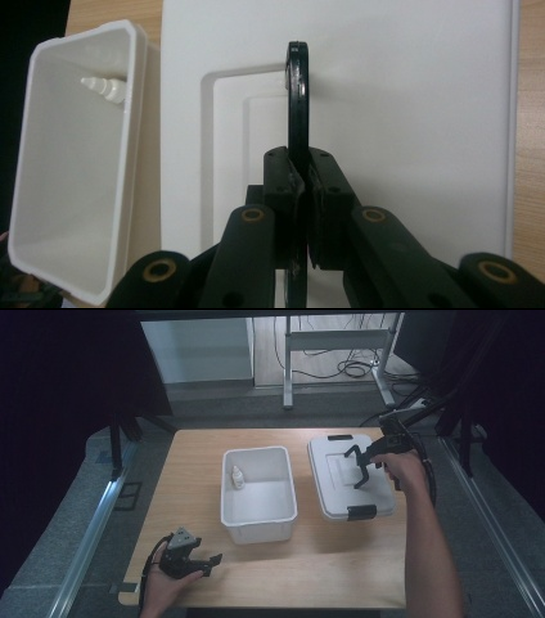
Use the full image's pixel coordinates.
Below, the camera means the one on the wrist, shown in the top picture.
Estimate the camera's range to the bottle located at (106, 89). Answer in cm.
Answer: I'd estimate 35.7 centimeters.
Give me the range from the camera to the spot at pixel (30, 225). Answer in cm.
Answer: Approximately 31.2 centimeters.
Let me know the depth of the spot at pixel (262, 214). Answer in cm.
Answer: 7.4 centimeters from the camera.
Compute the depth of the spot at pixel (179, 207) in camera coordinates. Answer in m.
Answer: 0.207 meters or so.
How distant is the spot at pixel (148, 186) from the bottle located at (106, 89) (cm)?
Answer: It's about 18.8 centimeters.
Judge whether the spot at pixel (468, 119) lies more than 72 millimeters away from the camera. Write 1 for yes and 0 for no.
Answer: 1
